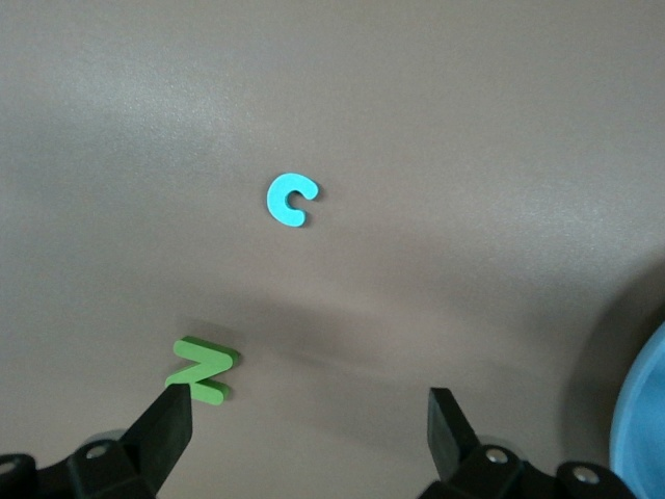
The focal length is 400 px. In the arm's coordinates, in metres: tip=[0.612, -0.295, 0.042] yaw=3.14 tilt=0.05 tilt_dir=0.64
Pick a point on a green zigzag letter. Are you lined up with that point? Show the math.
Green zigzag letter: pixel (215, 359)
Spot straight below the gripper: (319, 362)
Offset right in the image ≈ -0.053 m
Offset up in the image ≈ 0.004 m
Image right, in the arm's axes = (cos(yaw), sin(yaw)) = (cos(3.14), sin(3.14)) = (-1.000, 0.002)
Image up, in the arm's axes = (-sin(yaw), cos(yaw)) = (-0.002, -1.000)
Move = offset right × image right + offset up × image up = -0.053 × (-1.000, 0.002) + 0.004 × (-0.002, -1.000) = (0.053, -0.004) m
Goal = tip + move = (0.612, -0.295) + (0.053, -0.004) = (0.665, -0.299) m
Distance to move = √(0.053² + (-0.004)²) = 0.053 m
Lined up (within 0.02 m)? 0.053 ≥ 0.02, so no
